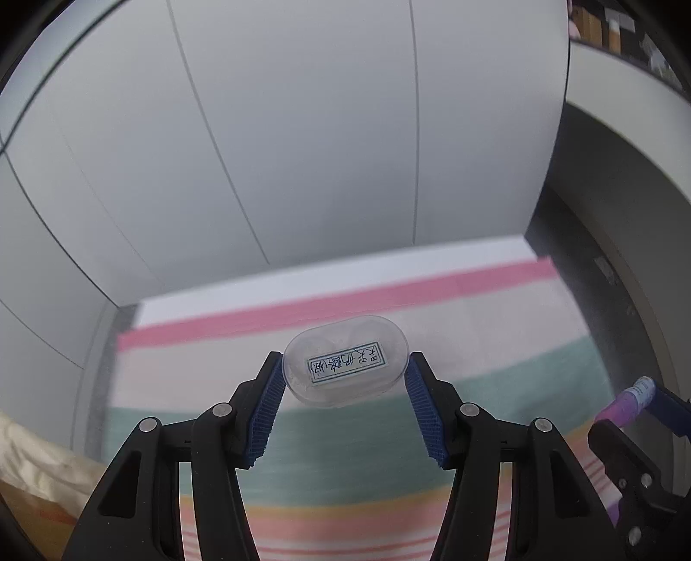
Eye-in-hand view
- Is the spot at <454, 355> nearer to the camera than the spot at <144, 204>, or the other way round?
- The spot at <454, 355>
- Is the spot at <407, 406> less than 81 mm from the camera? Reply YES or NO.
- NO
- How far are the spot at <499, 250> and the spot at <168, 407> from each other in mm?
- 400 mm
